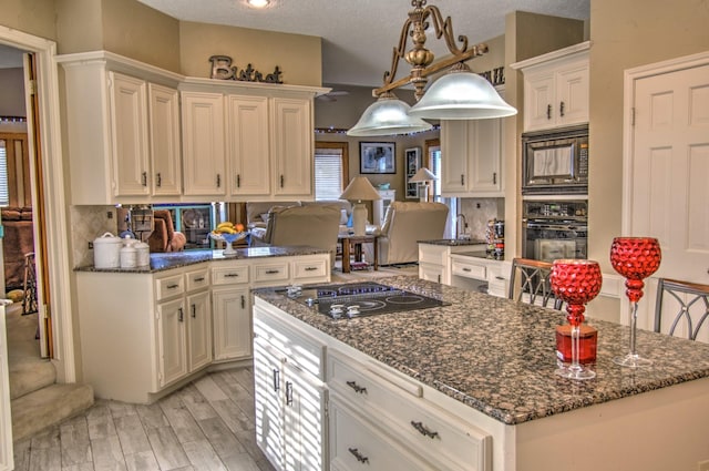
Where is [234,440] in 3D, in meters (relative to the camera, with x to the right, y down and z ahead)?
(-0.68, 1.16, 3.16)

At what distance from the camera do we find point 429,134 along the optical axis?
1103cm

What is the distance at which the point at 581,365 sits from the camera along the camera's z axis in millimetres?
1486

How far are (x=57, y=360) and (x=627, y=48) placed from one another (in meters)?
4.14

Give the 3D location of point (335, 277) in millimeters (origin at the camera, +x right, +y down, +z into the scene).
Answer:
(-273, 592, 7867)

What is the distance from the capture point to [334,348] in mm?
2016

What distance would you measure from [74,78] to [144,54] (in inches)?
24.0

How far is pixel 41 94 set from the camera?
3.61 meters

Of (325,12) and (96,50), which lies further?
(325,12)

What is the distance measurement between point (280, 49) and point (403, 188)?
725cm

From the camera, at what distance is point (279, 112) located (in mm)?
4836

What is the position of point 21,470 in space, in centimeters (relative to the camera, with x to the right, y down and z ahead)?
(-170, 120, 287)

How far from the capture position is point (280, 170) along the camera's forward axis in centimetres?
489

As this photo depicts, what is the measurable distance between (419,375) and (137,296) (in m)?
2.68

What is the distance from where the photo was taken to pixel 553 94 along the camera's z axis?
4.05m

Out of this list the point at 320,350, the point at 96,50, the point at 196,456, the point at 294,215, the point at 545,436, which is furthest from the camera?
the point at 294,215

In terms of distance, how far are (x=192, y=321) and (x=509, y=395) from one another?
10.3 ft

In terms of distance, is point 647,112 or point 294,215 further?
point 294,215

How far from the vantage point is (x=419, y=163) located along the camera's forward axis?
11422mm

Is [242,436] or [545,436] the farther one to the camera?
[242,436]

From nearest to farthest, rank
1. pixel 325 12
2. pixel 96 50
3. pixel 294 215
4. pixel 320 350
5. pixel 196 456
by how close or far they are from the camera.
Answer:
1. pixel 320 350
2. pixel 196 456
3. pixel 96 50
4. pixel 325 12
5. pixel 294 215

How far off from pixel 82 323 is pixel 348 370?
263 cm

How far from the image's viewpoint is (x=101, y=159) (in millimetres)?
3693
